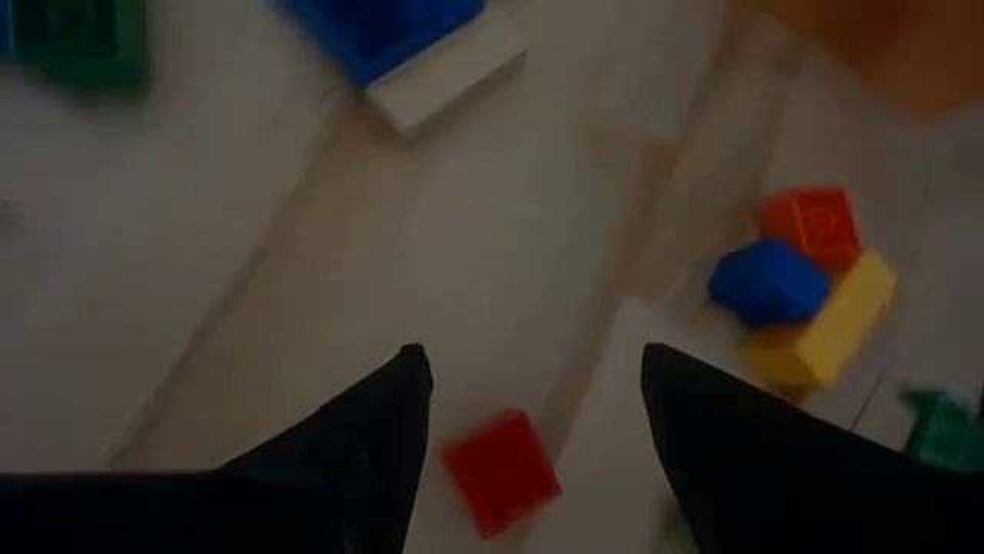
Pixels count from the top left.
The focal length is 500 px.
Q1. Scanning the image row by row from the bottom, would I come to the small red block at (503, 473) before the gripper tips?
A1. Yes.

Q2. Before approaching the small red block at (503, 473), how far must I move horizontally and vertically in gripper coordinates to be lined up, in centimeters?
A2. You'd move 0.7cm to the left and 6.4cm down.

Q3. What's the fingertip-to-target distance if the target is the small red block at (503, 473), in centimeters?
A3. Estimated at 7.6cm.

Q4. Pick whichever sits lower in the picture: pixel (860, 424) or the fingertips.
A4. Pixel (860, 424) is lower in the picture.

